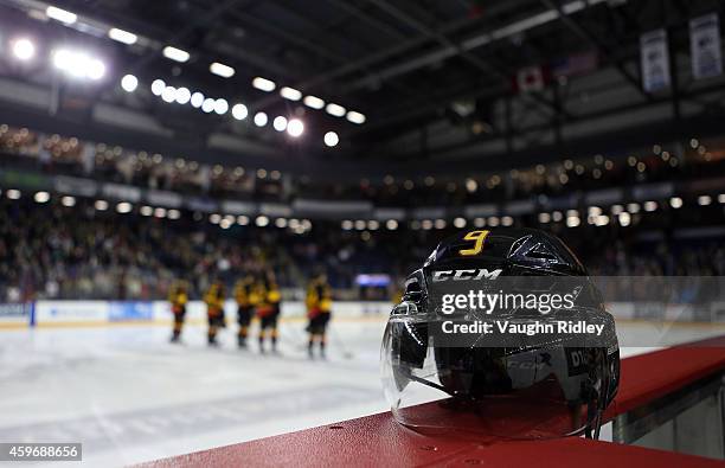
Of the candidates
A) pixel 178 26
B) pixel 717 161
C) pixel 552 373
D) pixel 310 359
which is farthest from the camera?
pixel 717 161

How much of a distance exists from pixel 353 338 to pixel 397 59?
10.1 metres

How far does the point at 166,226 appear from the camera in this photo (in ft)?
77.8

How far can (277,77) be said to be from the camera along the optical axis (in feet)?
54.3

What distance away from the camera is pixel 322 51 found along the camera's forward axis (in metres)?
16.0

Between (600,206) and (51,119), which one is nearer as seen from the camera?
(51,119)

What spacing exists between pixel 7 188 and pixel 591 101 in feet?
75.4

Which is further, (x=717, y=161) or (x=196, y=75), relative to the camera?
(x=717, y=161)

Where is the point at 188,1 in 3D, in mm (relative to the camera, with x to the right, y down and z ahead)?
(-4459, -5966, 13594)

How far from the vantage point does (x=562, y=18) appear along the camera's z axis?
12664 mm

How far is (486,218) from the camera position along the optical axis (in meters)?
25.2

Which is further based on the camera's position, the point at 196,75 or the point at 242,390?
the point at 196,75

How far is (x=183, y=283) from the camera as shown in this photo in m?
11.4

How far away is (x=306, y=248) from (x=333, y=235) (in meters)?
2.06

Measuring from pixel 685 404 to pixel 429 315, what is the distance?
4.74 ft

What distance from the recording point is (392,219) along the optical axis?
87.1ft

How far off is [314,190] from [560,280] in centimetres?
2545

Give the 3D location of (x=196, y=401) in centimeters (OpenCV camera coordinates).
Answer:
(-162, 163, 515)

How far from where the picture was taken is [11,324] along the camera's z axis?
40.4 ft

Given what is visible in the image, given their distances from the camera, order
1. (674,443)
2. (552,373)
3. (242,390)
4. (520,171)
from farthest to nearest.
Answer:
(520,171) > (242,390) > (674,443) > (552,373)

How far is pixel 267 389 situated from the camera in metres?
5.85

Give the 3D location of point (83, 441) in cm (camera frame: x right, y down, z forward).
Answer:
(-193, 143, 366)

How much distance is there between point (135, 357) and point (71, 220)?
13546 millimetres
